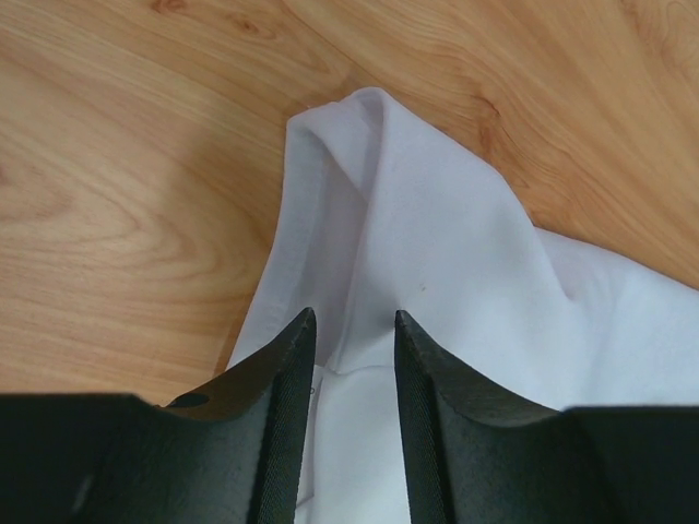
[INFO] the white cloth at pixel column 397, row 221 forward distance from tips along the gripper's axis: 2.5 cm
[INFO] the white cloth lateral displacement from the jaws: Right by 1.5 cm
